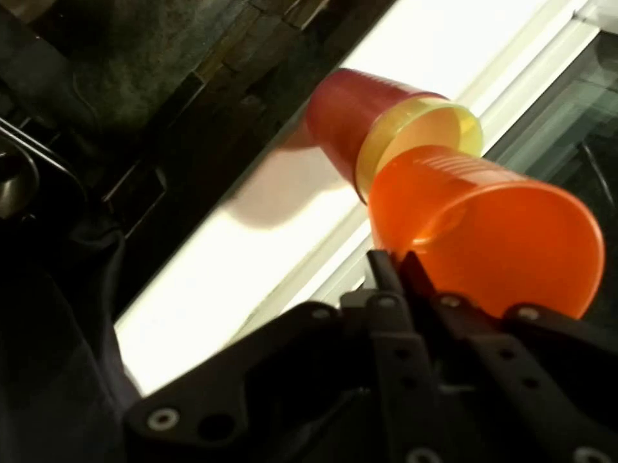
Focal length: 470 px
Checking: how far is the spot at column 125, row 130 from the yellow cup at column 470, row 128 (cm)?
42.5 centimeters
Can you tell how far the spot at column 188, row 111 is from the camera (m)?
0.507 meters
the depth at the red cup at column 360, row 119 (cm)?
26.1 centimeters
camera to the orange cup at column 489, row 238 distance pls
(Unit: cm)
18.5 centimeters
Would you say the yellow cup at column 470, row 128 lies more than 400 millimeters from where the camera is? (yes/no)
No
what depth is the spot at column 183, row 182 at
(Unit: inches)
17.3 inches
